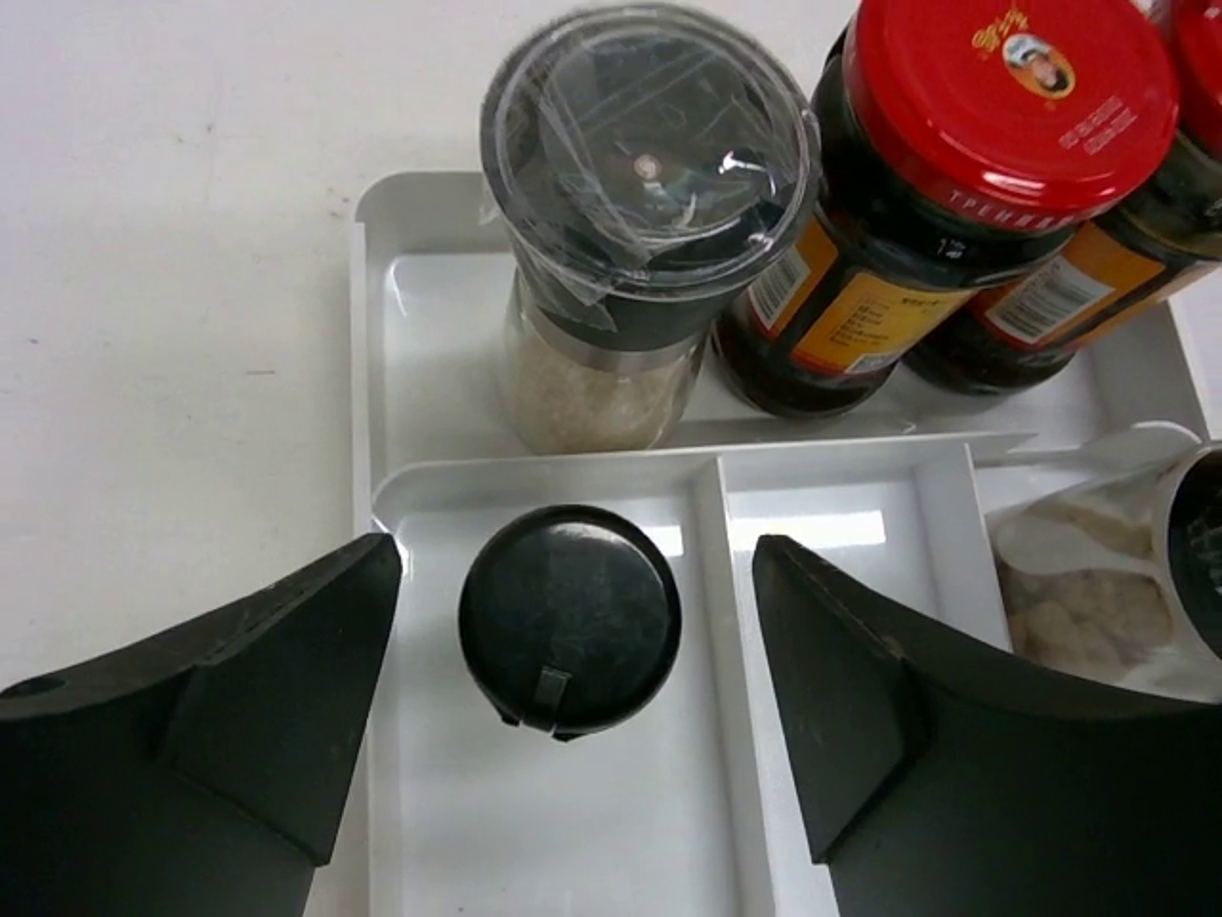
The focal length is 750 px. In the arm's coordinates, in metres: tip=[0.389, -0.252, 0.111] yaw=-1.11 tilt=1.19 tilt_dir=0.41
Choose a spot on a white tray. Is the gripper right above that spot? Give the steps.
White tray: at (663, 812)
Where the gripper would land: (573, 552)
Offset right in the image ≈ 0.038 m
Offset up in the image ≈ -0.061 m
Image right, in the arm's axes = (cos(yaw), sin(yaw)) = (cos(-1.11), sin(-1.11)) = (0.445, -0.896)
Image up, in the arm's axes = (-sin(yaw), cos(yaw)) = (0.896, 0.445)
Move = offset right × image right + offset up × image up = 0.038 × (0.445, -0.896) + (-0.061) × (0.896, 0.445) = (-0.038, -0.061) m
Goal = tip + move = (0.389, -0.252) + (-0.038, -0.061) = (0.351, -0.313) m
Length of the move = √((-0.038)² + (-0.061)²) = 0.072 m
Lined up (within 0.02 m)? 0.072 ≥ 0.02, so no
